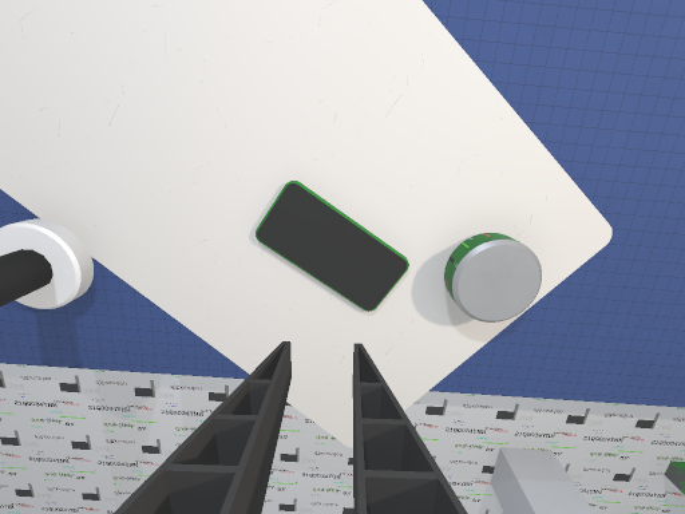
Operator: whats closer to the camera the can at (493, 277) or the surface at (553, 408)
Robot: The can at (493, 277).
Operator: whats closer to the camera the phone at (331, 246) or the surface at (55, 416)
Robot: The phone at (331, 246).
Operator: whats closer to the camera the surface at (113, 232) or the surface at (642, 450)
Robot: The surface at (113, 232).
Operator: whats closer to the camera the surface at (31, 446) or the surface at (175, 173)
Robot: The surface at (175, 173).
